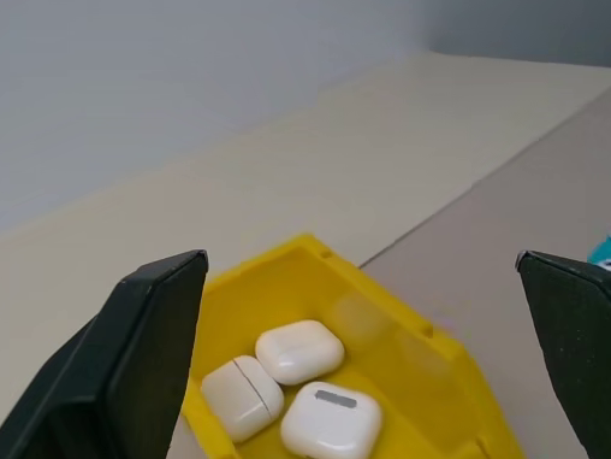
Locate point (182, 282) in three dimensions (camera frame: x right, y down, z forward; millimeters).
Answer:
(-22, 10, 86)

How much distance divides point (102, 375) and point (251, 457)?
0.206m

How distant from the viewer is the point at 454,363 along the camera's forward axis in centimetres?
19.5

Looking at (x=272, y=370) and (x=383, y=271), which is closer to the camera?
(x=272, y=370)

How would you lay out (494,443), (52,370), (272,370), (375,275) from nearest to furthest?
1. (52,370)
2. (494,443)
3. (272,370)
4. (375,275)

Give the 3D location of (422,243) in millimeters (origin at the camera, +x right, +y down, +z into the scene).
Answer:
(98, 12, 393)

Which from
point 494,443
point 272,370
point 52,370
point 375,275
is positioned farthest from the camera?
point 375,275

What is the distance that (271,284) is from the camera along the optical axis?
293 mm

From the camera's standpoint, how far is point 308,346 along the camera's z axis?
0.273 metres

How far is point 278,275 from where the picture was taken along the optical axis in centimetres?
29.3

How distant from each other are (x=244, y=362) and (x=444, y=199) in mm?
262

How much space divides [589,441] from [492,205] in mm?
373

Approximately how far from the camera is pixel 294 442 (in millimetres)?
232

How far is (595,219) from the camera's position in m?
0.376

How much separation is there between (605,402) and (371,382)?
0.675 feet

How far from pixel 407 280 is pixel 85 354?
0.312m

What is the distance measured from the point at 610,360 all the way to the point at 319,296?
0.220 m

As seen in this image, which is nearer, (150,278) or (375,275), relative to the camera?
(150,278)

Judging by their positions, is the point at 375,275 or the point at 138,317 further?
the point at 375,275

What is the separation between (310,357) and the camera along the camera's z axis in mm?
270

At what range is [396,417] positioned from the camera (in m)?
0.249

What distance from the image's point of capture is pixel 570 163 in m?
0.463

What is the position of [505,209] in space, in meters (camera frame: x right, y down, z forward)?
(0.178, -0.018, 0.416)
